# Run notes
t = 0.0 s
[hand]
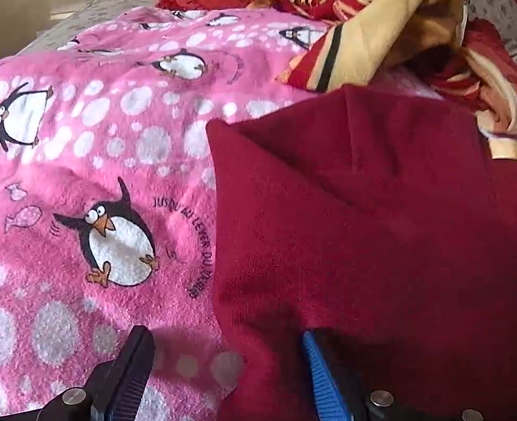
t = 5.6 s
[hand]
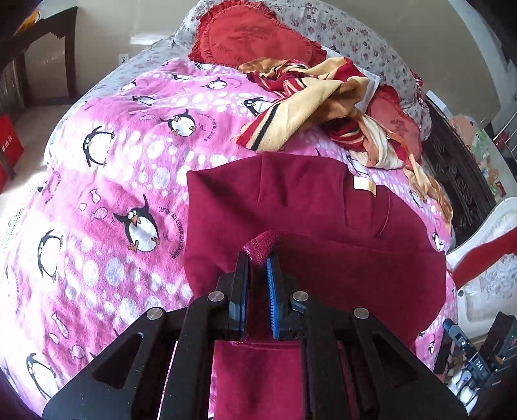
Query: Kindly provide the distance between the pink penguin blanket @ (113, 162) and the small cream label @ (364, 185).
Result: roughly 32.2 centimeters
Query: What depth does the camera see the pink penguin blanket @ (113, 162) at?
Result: roughly 17.9 centimeters
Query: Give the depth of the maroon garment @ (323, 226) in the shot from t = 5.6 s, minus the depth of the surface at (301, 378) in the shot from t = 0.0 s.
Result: 10.6 centimeters
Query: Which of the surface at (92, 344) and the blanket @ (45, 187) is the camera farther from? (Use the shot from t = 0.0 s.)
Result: the blanket @ (45, 187)
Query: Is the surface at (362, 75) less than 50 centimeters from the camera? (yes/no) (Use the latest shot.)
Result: yes
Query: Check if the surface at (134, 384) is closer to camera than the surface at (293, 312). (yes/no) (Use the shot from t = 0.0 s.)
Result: yes
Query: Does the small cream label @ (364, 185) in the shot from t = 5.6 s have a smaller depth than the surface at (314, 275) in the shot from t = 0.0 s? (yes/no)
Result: no
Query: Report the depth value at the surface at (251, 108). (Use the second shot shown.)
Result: roughly 25.1 centimeters
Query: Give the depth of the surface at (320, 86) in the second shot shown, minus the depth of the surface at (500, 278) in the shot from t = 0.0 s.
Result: 8.0 centimeters
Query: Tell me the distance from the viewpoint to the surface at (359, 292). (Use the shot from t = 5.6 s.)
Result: roughly 15.8 centimeters
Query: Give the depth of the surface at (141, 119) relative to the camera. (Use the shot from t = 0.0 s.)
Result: roughly 16.7 centimeters
